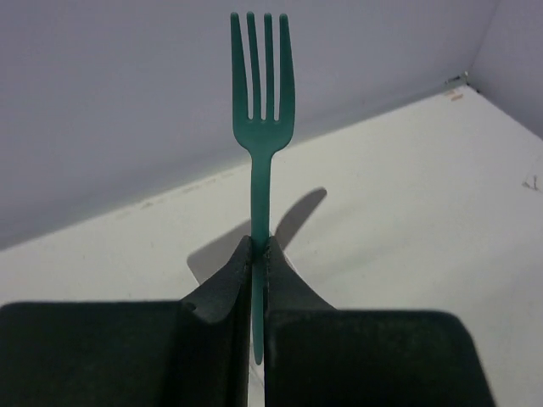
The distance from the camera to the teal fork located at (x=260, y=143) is 5 inches.
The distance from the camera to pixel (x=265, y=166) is 5 inches.
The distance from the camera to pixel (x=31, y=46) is 15 inches.
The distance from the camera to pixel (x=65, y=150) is 19 inches.
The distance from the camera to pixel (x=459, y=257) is 18 inches.
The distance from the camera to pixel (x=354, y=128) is 25 inches.
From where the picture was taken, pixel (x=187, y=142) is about 22 inches away.
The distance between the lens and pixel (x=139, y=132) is 20 inches.
